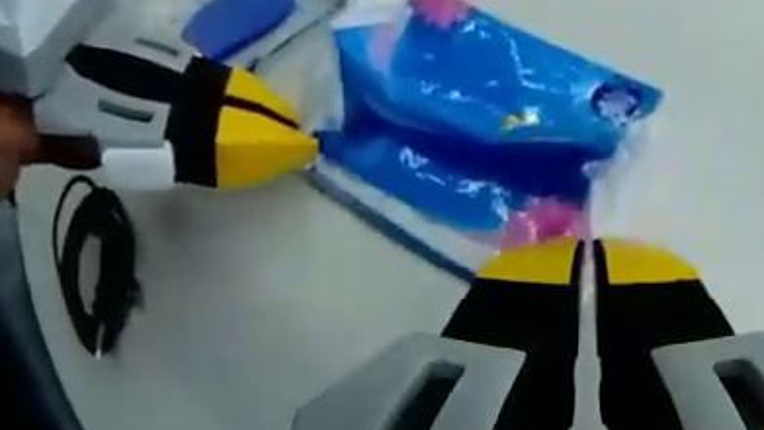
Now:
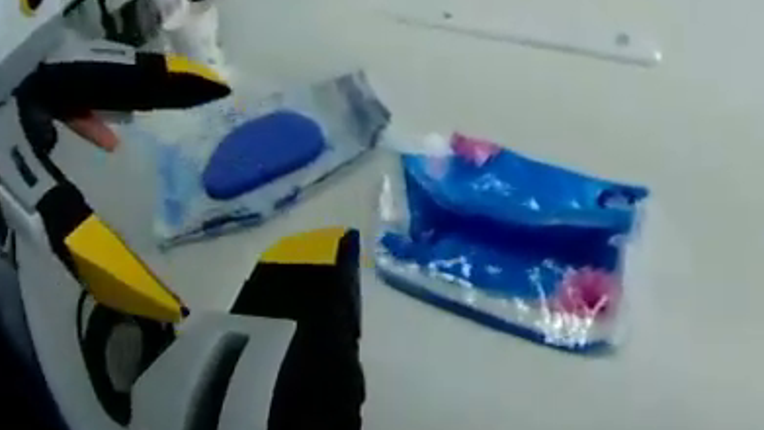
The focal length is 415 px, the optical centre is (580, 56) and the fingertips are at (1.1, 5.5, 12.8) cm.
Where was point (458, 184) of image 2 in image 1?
[400, 77]
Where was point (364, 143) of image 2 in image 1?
[333, 1]
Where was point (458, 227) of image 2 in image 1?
[394, 131]
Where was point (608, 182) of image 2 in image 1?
[610, 71]
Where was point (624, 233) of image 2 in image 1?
[604, 159]
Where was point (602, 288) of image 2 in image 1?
[567, 227]
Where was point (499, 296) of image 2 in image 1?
[438, 221]
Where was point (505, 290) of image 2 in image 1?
[446, 215]
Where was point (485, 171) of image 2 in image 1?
[445, 44]
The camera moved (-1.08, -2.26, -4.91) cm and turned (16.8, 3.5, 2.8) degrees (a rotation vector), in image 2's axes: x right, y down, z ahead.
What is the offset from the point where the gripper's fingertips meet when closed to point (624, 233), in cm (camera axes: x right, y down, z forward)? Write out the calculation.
Match in image 1: (604, 159)
Lens distortion: too large to triangulate
Depth by eye ~ 18.1 cm
Right of the camera ~ 2.0 cm
Down from the camera ~ 8.3 cm
Offset = (right, down, depth) - fingertips = (2.0, 8.3, 18.1) - (1.1, 5.5, 12.8) = (0.9, 2.8, 5.3) cm
If I closed now, would that point be between the fingertips? no
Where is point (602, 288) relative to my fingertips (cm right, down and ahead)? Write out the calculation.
Match in image 1: (567, 227)
Lens distortion: too large to triangulate
Depth by eye ~ 17.6 cm
Right of the camera ~ 1.0 cm
Down from the camera ~ 11.1 cm
Offset = (right, down, depth) - fingertips = (1.0, 11.1, 17.6) - (1.1, 5.5, 12.8) = (-0.1, 5.6, 4.8) cm
If I closed now, would that point be between the fingertips? no
